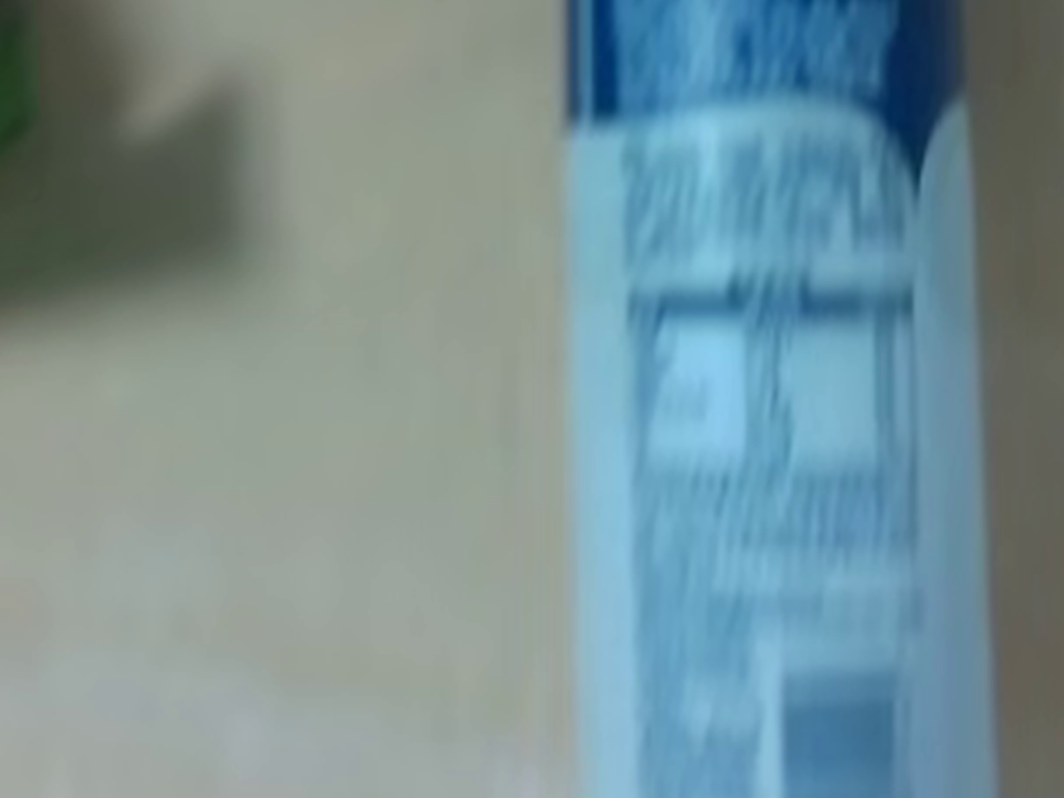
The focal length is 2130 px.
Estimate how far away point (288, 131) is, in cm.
29.5
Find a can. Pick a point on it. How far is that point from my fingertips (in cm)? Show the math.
Where the fingertips would meet: pixel (539, 673), depth ≈ 12.0 cm
Can: pixel (771, 225), depth ≈ 23.5 cm
Ahead = object depth - fingertip depth = 23.5 - 12.0 = 11.5 cm
Right of the fingertips ≈ 2.8 cm
Down from the fingertips ≈ -2.1 cm
Straight-line distance = √(ahead² + right² + down²) = √(11.5² + 2.8² + (-2.1)²) = 12.0 cm
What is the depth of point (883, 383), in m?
0.24
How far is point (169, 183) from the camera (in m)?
0.30
